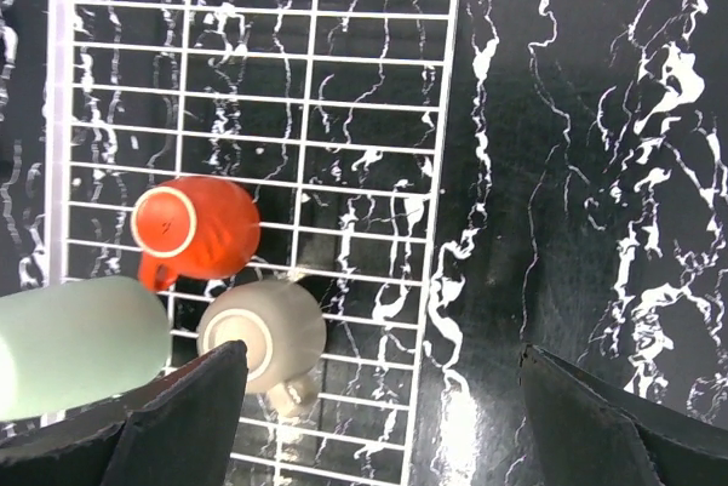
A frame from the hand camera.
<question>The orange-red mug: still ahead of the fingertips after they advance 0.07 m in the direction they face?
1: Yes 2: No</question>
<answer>1: Yes</answer>
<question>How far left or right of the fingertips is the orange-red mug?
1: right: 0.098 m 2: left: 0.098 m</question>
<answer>2: left: 0.098 m</answer>
